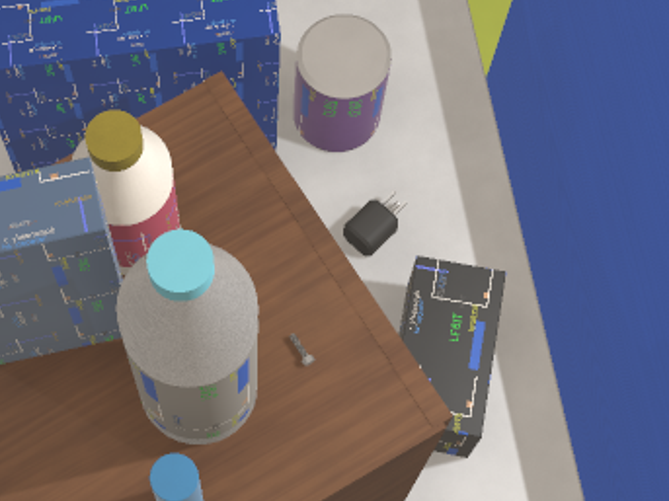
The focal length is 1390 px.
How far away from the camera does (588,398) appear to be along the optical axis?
1342mm

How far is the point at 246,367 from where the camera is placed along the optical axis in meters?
0.715

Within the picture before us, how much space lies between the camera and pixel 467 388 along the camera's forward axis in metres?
1.055

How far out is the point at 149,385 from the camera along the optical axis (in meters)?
0.712

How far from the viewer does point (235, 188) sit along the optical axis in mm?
871

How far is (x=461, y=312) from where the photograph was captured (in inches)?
42.34

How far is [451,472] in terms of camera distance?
3.626 ft

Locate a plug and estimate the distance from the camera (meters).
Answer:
(373, 225), 1.141 meters
